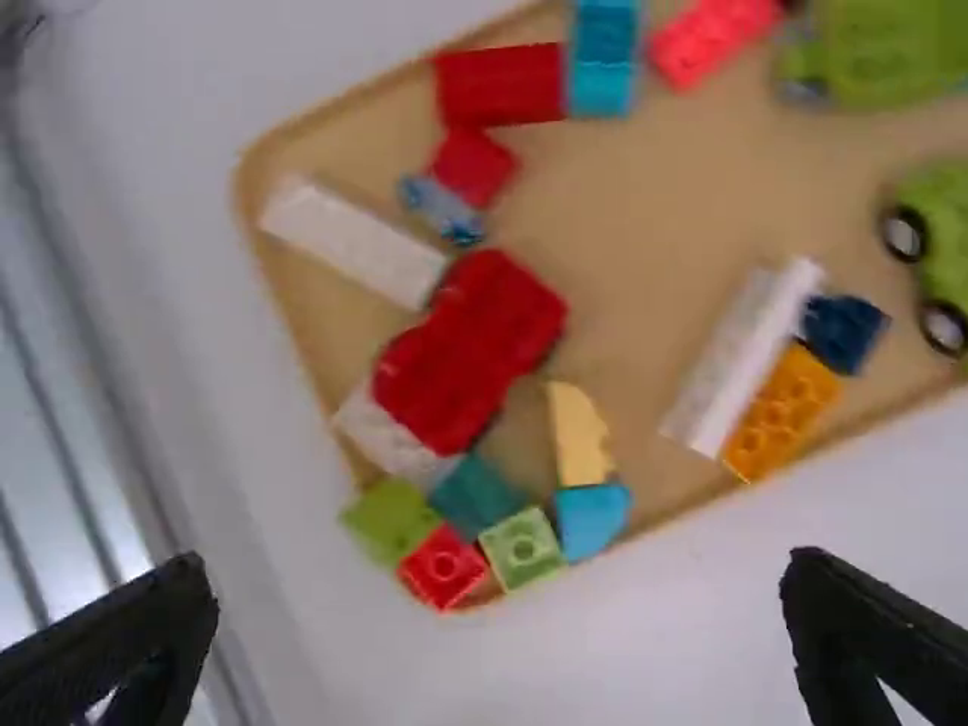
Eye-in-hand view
Identify the direction, left or right, in which the long white brick near <743, 359> must move to be horizontally centred in the picture. Answer: left
Would the light blue block near <593, 519> need to travel left to come in line with the gripper, which stays still? True or false? Answer: true
From the light blue block near <593, 519>, which vertical direction in the image leads to the long white brick near <743, 359>? Say up or down. Answer: up
